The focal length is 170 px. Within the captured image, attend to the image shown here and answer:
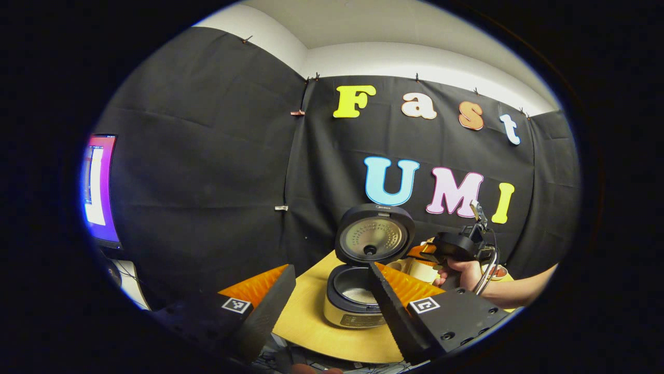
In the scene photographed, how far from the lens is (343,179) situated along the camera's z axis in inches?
41.84

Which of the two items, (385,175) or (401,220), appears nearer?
(401,220)

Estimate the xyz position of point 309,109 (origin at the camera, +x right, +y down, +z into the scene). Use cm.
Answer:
(-16.7, -68.3, 111.9)

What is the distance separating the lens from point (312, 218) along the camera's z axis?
3.663 ft

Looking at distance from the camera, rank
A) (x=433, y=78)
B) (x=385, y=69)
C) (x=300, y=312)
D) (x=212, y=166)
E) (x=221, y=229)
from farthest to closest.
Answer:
1. (x=385, y=69)
2. (x=433, y=78)
3. (x=221, y=229)
4. (x=212, y=166)
5. (x=300, y=312)

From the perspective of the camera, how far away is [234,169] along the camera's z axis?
72.7cm

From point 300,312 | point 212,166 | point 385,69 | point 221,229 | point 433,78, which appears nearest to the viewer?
point 300,312

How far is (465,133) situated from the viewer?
758 mm

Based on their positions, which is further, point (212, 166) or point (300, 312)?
point (212, 166)

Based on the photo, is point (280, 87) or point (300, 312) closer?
point (300, 312)

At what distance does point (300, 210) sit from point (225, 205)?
20.85 inches

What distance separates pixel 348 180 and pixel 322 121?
51.2cm

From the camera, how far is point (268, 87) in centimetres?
79.5

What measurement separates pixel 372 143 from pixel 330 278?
89.0 centimetres

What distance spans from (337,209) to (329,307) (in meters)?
0.758

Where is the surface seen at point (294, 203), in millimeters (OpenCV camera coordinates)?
(-253, 114, 1126)

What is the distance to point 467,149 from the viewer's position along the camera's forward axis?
0.759 m

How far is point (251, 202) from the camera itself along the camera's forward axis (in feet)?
2.795

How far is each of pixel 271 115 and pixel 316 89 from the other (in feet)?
1.720

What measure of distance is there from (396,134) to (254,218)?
104.2 centimetres

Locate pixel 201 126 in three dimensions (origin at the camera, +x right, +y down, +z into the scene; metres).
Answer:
(-0.563, -0.306, 0.504)

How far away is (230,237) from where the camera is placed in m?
0.717

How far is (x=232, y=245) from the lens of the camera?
72.9 centimetres
